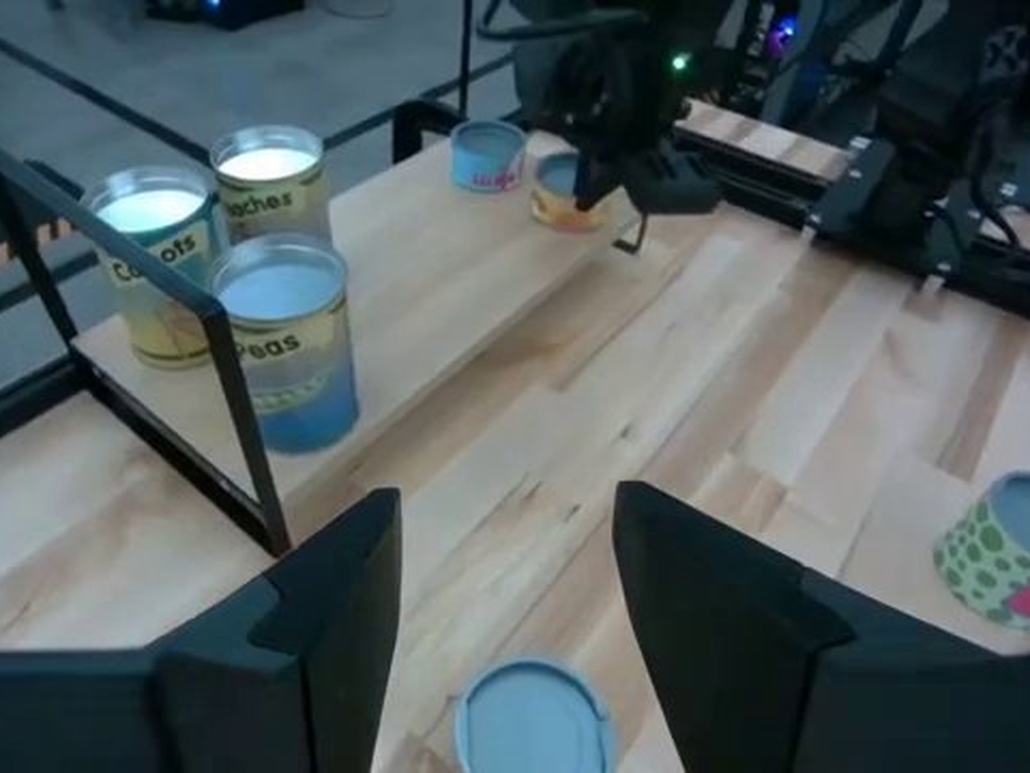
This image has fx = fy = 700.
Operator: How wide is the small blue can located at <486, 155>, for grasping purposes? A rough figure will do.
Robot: 6 centimeters
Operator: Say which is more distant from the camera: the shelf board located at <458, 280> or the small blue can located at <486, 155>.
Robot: The small blue can
